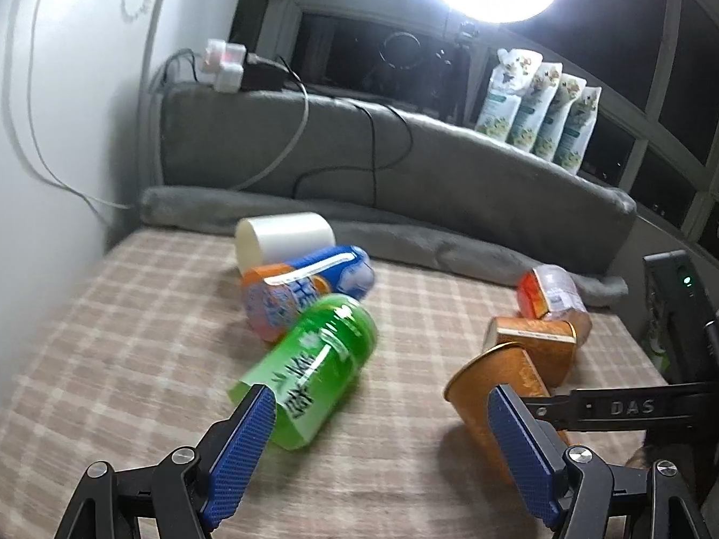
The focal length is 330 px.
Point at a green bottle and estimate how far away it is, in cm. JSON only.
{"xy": [309, 370], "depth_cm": 19.9}
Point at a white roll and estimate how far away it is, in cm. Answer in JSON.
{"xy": [276, 237], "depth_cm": 31.0}
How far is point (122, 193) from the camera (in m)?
0.376
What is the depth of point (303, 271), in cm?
28.2
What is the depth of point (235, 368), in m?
0.250
